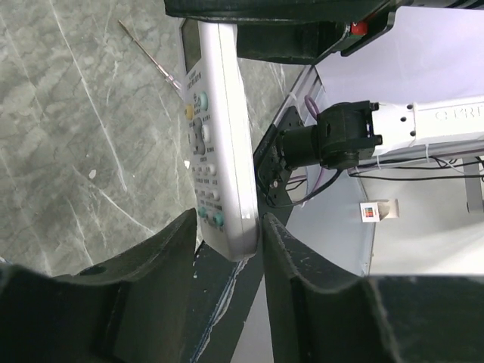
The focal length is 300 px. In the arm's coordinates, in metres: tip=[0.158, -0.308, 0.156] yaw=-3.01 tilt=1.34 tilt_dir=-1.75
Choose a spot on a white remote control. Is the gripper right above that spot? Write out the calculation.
White remote control: at (214, 94)
Spot straight below the gripper: (90, 236)
Gap right in the image ≈ -0.037 m, after correcting for the viewing angle (in raw pixels, the point is right of the landing spot)
Gap up in the image ≈ 0.043 m
Image right, in the arm's axes = (cos(yaw), sin(yaw)) = (cos(-3.01), sin(-3.01)) = (-0.991, -0.131)
Image up, in the arm's axes = (-sin(yaw), cos(yaw)) = (0.131, -0.991)
Move = gap right × image right + gap up × image up = -0.037 × (-0.991, -0.131) + 0.043 × (0.131, -0.991) = (0.042, -0.038) m
Target = tip + move = (0.158, -0.308) + (0.042, -0.038) = (0.200, -0.346) m
Distance to move = √(0.042² + (-0.038)²) = 0.057 m
Lined up (within 0.02 m)? 0.057 ≥ 0.02, so no
